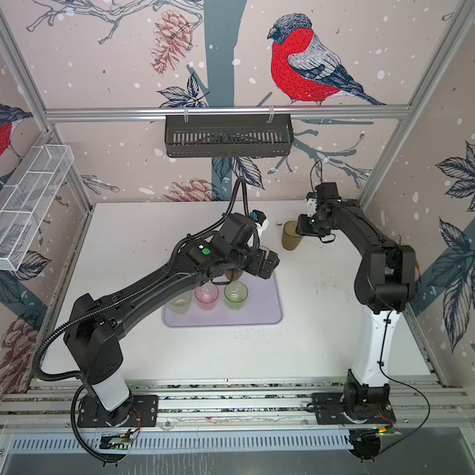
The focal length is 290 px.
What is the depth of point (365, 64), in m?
0.858
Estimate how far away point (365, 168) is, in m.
1.142
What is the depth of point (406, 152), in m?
1.018
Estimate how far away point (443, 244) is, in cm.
81.6
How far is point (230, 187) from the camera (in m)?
1.216
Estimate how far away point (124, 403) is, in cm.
64.9
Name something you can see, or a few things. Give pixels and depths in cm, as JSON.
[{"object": "white wire mesh shelf", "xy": [7, 238], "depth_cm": 72.4}, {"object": "black hanging wire basket", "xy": [270, 135], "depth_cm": 95.2}, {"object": "aluminium frame top rail", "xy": [53, 114], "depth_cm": 93.5}]
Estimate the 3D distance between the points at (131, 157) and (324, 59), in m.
0.723
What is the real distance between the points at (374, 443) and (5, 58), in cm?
139.4
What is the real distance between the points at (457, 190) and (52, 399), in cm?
122.0
